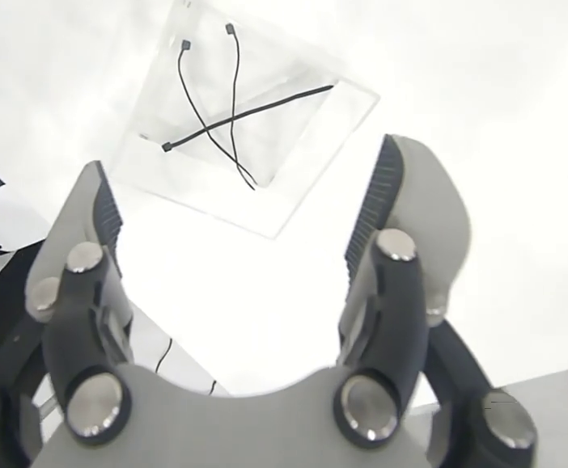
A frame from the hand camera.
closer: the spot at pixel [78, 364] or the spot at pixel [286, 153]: The spot at pixel [78, 364].
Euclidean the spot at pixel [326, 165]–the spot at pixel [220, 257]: 10.2 centimetres.
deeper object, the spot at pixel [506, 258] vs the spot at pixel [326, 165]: The spot at pixel [506, 258].
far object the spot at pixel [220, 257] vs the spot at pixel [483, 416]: The spot at pixel [220, 257].
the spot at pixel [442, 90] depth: 19.2 centimetres.
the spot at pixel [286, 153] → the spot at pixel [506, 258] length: 18.1 centimetres.
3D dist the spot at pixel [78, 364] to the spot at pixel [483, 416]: 7.4 centimetres.
